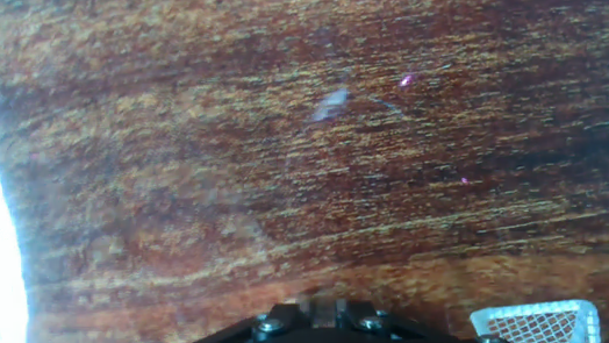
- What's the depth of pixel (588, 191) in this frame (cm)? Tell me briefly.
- The z-distance from the camera to pixel (588, 191) is 24.3 cm.
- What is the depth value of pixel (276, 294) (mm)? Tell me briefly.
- The camera sees pixel (276, 294) at a depth of 265 mm.
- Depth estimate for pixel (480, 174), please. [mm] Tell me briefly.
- The estimated depth of pixel (480, 174) from the camera is 246 mm.
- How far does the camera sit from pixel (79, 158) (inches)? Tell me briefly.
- Along the camera's viewing axis, pixel (79, 158) is 10.4 in out.
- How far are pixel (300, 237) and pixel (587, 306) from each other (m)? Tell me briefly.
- As the crow flies, pixel (300, 237) to pixel (587, 306) is 0.144 m.
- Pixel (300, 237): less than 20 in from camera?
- Yes.
